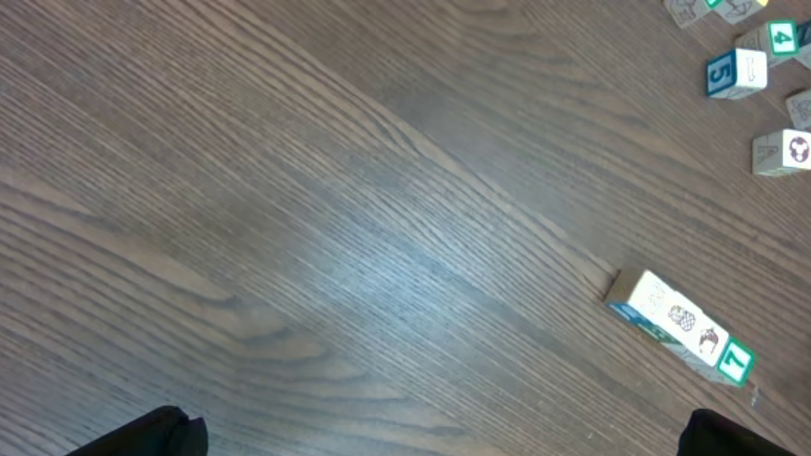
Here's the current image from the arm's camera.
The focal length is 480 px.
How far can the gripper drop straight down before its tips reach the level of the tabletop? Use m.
0.230
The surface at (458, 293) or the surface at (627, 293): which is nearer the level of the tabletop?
surface at (458, 293)
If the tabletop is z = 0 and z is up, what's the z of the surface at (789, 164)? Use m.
0.030
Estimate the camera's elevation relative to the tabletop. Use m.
0.324
